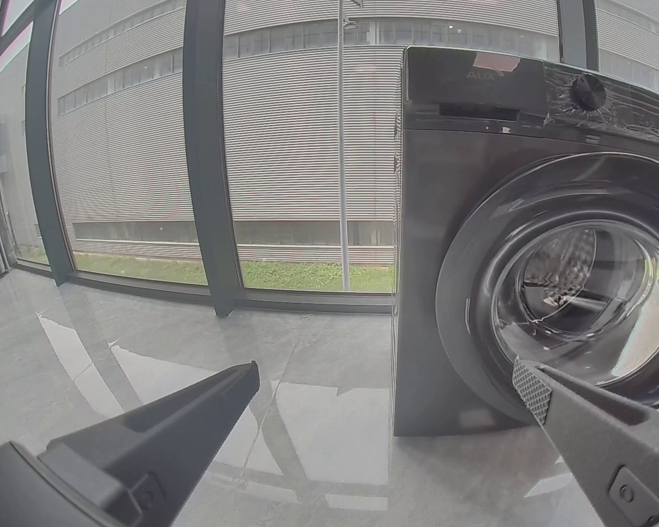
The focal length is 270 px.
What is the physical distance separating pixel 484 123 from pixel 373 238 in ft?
2.631

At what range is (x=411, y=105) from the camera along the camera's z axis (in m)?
0.318

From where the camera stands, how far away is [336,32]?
0.801 metres

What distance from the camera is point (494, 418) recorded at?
0.544 metres

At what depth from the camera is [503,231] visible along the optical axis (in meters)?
0.342

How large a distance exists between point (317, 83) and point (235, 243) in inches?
30.44

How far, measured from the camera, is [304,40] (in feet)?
2.742

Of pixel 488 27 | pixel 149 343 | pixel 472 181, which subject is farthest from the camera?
pixel 149 343

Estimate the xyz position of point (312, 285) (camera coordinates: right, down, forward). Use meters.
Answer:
(-0.078, 0.099, 1.252)

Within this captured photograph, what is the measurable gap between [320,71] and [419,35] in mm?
397

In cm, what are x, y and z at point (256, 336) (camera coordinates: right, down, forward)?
(-29.6, 29.4, 108.5)

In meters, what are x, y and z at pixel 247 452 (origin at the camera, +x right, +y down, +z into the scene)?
(-0.223, 0.485, 0.632)

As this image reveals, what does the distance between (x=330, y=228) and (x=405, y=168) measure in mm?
772

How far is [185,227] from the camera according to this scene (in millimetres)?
1261

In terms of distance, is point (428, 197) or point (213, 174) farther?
point (213, 174)

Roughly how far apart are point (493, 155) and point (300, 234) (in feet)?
3.001

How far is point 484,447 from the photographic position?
0.547 metres

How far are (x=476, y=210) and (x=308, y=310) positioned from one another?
0.987 metres

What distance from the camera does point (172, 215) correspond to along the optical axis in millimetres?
1250

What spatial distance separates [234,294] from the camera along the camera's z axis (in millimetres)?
1266

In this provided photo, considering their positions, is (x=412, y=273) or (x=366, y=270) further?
(x=366, y=270)

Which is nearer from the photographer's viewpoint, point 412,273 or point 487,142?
point 487,142

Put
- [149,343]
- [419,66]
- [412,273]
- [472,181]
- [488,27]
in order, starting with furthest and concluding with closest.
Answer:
1. [149,343]
2. [488,27]
3. [412,273]
4. [472,181]
5. [419,66]
